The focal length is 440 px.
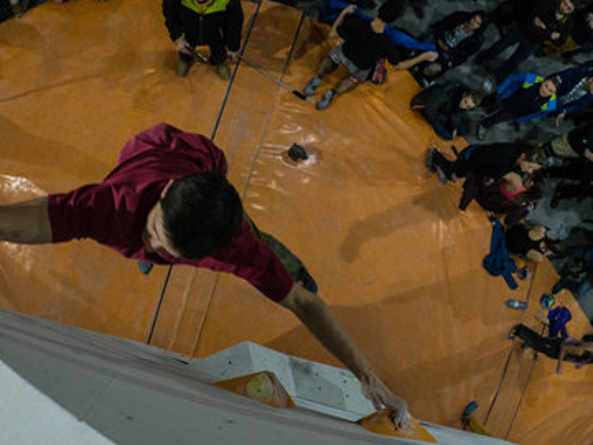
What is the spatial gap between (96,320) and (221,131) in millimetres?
2290

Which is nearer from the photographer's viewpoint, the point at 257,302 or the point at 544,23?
the point at 257,302

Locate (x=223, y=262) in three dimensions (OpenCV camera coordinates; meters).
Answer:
(-0.37, 0.20, 2.12)

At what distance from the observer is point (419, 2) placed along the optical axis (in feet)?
19.3

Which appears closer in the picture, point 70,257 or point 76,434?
point 76,434

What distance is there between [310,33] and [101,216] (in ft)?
13.2

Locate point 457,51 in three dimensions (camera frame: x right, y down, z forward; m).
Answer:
(1.77, -1.91, 5.39)

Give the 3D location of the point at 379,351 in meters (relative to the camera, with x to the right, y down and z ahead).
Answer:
(0.81, 1.32, 4.47)

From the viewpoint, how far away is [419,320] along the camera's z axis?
465cm

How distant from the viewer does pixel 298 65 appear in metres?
5.02

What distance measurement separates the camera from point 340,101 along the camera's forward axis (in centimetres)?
500

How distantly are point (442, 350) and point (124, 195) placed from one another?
3.81 meters

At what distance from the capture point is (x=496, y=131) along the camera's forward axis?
5.62m

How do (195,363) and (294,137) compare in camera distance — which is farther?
(294,137)

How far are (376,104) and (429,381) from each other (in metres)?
3.02

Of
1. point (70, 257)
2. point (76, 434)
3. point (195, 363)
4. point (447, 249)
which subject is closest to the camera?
point (76, 434)

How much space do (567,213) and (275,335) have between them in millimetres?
3977

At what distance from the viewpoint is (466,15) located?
17.4 ft

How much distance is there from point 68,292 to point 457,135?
14.9ft

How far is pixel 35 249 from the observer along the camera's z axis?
4022mm

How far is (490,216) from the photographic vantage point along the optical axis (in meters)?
5.16

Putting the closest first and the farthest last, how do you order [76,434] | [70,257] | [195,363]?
[76,434]
[195,363]
[70,257]

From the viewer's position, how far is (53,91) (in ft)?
14.7
